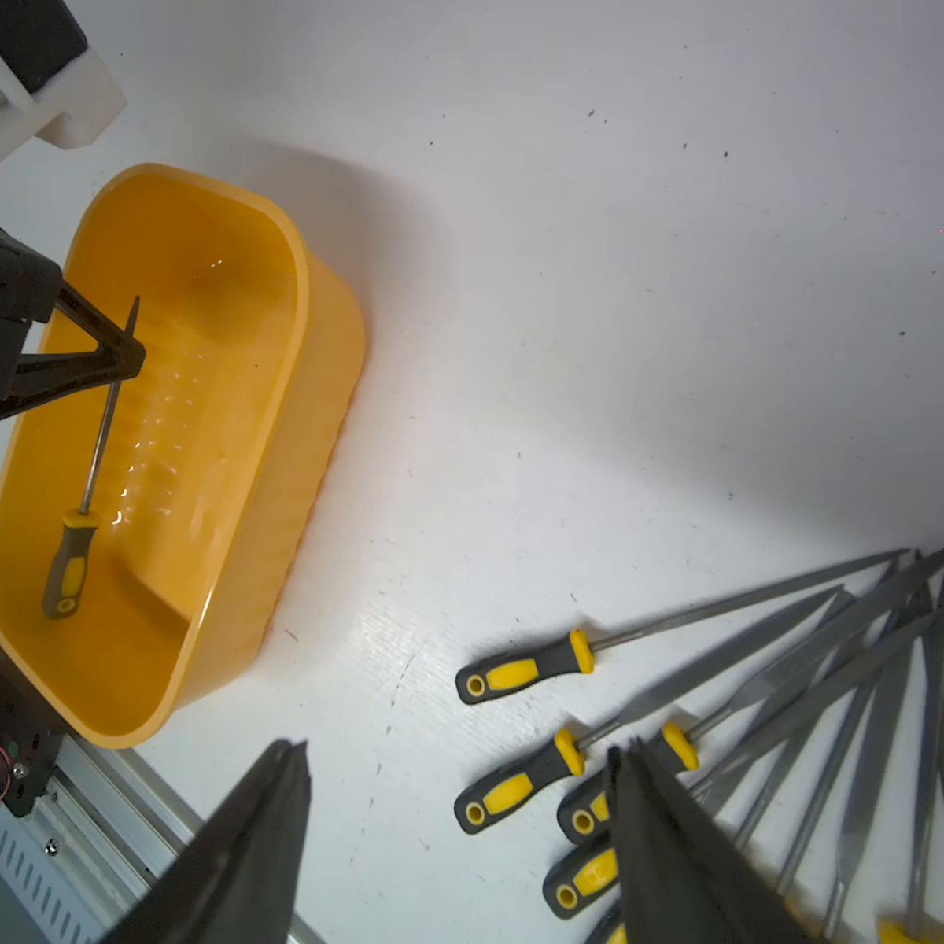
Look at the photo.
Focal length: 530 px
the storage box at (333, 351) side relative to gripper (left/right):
Left.
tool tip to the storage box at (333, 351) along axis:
18.1 centimetres.
